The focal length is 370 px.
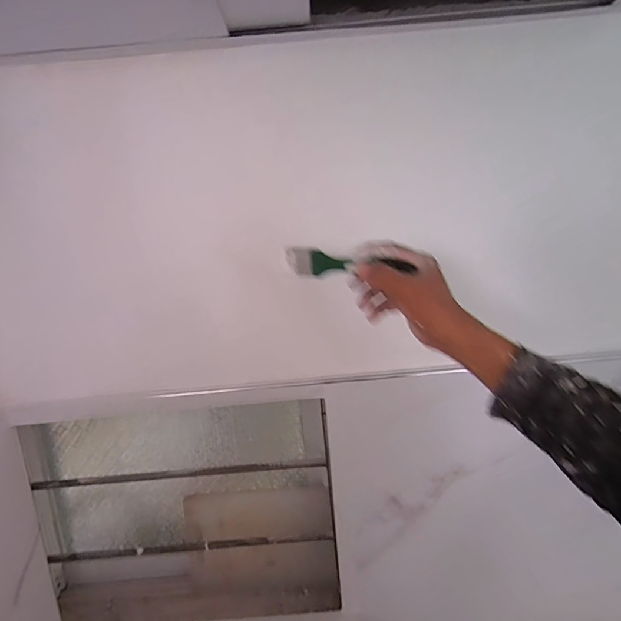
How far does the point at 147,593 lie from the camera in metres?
0.915

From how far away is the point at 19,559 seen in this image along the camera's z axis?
68.8cm

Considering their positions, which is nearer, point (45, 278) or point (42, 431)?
point (45, 278)

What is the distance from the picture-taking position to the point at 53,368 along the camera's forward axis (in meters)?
0.761

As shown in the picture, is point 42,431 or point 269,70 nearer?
point 269,70

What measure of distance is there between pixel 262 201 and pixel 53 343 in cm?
53.8

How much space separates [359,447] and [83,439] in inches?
26.25

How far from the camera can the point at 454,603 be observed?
29.42 inches

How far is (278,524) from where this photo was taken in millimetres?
905

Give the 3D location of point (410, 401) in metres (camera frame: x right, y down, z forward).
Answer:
(0.199, 0.181, 0.743)

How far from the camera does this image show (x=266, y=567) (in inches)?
35.79

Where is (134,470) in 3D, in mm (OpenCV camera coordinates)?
(-427, 388, 908)

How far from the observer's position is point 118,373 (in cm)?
82.9

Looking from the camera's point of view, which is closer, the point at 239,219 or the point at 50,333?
the point at 50,333

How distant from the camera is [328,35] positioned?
69.6 centimetres

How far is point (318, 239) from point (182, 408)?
51.5 centimetres

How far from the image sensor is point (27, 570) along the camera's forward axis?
27.71 inches

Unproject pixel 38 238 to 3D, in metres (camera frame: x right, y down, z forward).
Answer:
(-0.543, -0.143, 0.747)

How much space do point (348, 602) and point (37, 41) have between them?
1.269 m

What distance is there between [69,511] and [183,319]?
0.577m

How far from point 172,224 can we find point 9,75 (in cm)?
36.6
